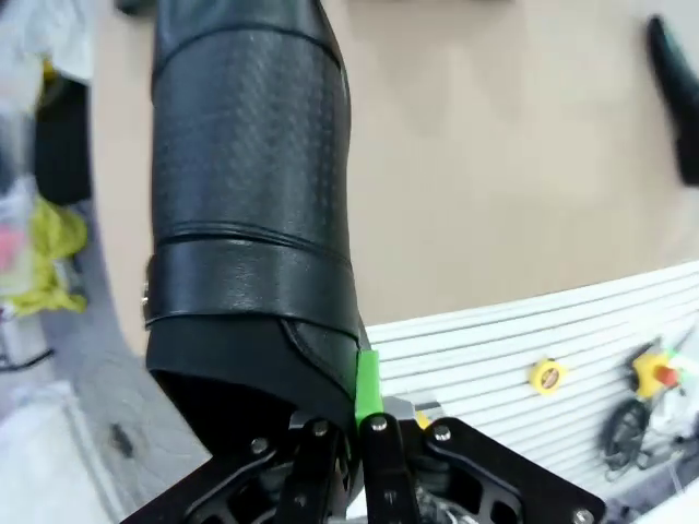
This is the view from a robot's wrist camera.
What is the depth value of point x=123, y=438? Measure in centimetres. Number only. 129.8
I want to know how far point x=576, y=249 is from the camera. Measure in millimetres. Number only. 439
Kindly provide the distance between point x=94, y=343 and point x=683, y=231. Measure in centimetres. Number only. 169.9
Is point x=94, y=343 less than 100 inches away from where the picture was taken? yes
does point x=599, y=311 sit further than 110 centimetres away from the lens no
